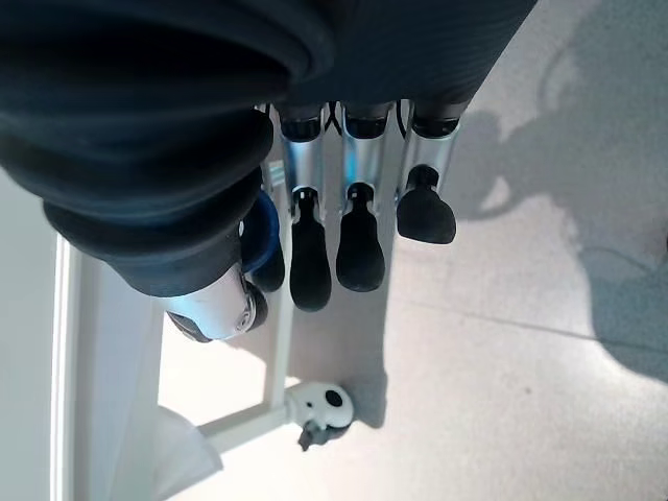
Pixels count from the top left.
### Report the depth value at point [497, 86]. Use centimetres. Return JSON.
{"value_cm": 52.5}

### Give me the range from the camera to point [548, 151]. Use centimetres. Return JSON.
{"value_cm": 48.1}

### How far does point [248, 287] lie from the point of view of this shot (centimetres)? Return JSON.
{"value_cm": 13.9}

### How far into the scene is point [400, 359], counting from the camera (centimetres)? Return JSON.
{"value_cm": 67.2}

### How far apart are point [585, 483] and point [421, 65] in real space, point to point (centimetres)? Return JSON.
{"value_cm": 63.4}

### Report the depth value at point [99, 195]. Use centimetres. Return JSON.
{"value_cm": 6.1}

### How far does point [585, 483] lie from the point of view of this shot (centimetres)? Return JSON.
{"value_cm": 46.6}

